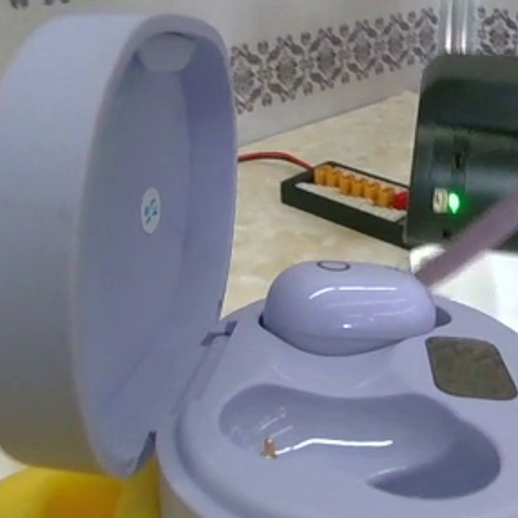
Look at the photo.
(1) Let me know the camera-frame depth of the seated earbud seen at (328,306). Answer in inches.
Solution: About 3.2 in.
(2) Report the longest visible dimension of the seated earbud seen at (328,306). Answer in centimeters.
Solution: About 2.0 cm.
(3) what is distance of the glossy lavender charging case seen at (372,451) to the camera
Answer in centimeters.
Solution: About 6.6 cm.
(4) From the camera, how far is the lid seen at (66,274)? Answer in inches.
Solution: About 1.9 in.
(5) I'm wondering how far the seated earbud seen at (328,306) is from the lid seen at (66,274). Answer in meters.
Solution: About 0.037 m.
